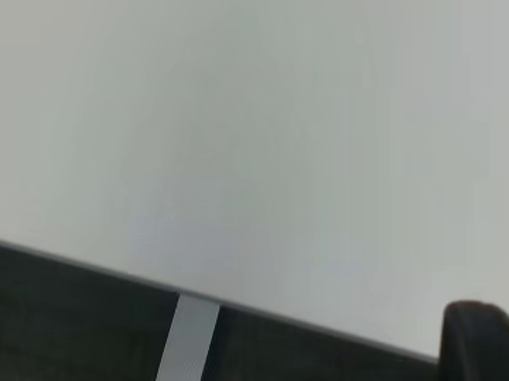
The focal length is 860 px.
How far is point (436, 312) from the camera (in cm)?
47.0
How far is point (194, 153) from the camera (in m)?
0.504
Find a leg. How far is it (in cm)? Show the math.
Location: (191, 329)
Endpoints: (166, 342), (206, 353)
Span in the image = √((206 - 166)² + (353 - 342)²) = 41 px
Real span ≈ 6.5 cm
Distance from the camera = focal length × real span / span in the image = 860 × 6.5 / 41 = 136.3 cm
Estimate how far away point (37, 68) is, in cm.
52.4
